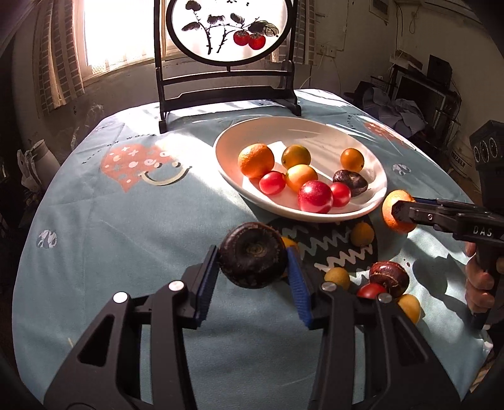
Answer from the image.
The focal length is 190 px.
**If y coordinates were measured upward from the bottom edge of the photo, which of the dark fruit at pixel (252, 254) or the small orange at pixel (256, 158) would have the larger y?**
the small orange

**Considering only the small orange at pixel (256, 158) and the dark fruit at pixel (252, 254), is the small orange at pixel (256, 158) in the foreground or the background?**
the background

